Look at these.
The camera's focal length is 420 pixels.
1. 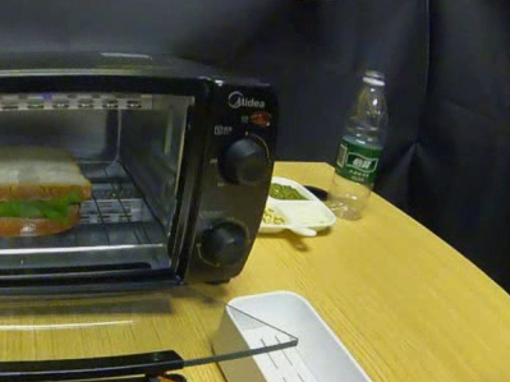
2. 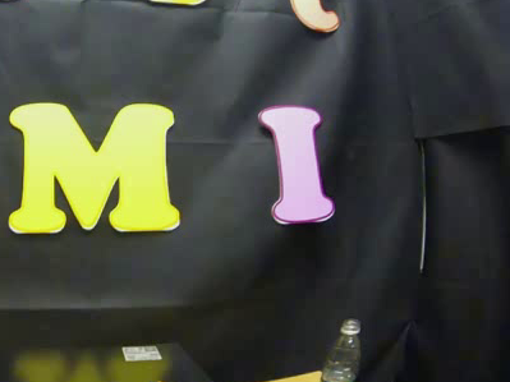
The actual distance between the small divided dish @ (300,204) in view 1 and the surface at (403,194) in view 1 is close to 649 mm.
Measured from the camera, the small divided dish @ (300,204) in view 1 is 532 mm away.
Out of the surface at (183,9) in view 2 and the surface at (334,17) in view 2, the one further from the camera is the surface at (334,17) in view 2.
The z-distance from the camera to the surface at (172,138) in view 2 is 843 mm.
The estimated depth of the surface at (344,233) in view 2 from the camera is 996 mm.
